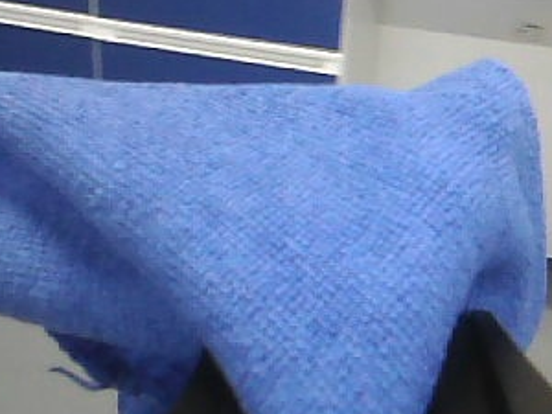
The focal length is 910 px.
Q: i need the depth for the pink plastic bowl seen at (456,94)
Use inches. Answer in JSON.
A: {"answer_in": null}
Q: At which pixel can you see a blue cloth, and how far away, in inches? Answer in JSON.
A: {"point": [208, 223], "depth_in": 4.2}
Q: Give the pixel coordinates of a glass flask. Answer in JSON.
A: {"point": null}
